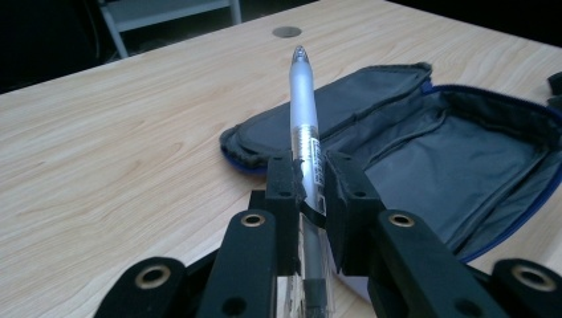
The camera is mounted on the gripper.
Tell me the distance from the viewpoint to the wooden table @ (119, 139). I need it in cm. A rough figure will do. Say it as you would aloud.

Thirty centimetres.

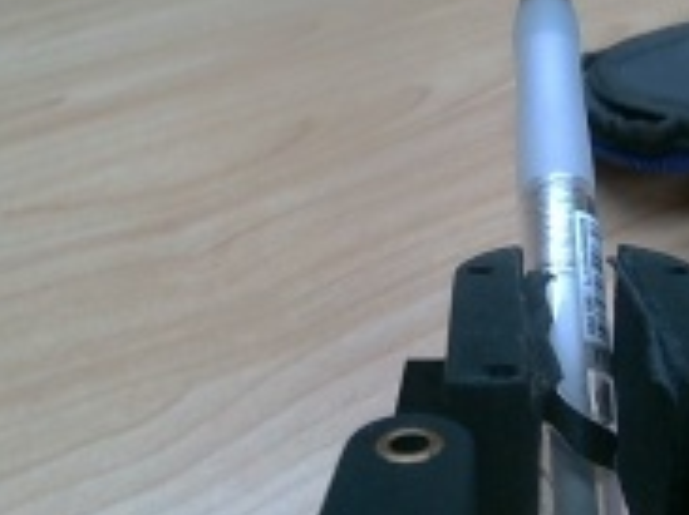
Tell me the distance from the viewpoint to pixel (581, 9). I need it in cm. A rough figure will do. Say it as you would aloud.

Thirty-two centimetres.

